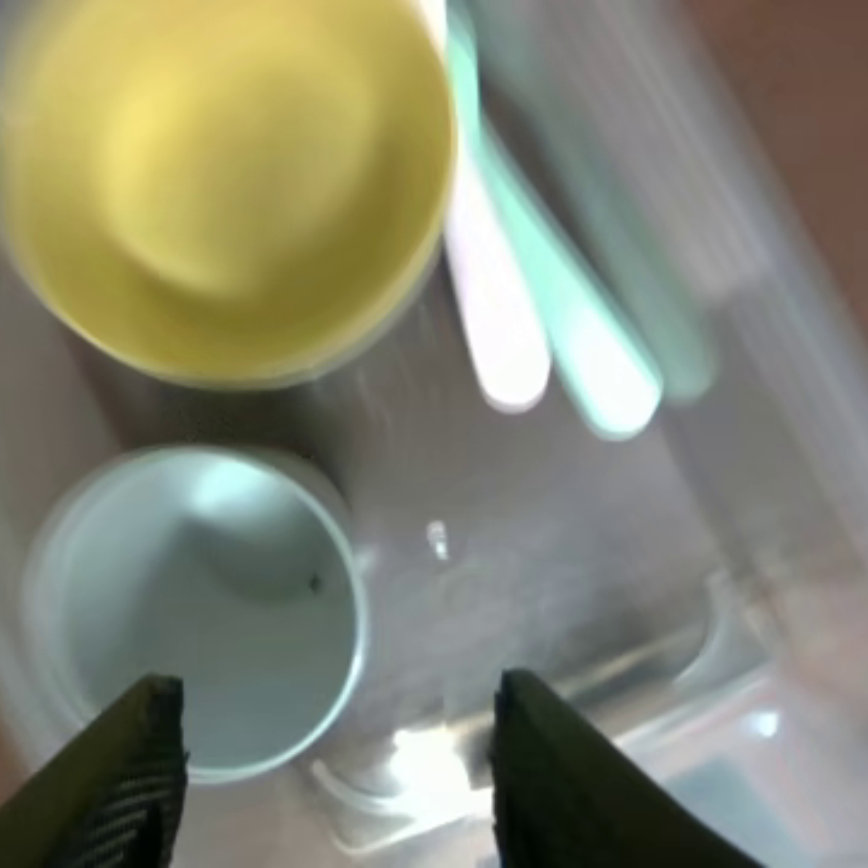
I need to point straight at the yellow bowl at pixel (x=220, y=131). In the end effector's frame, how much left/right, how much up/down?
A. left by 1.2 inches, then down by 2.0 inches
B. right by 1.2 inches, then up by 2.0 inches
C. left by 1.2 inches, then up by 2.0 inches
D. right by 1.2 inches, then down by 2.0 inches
C
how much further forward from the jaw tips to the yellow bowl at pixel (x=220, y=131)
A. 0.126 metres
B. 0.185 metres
B
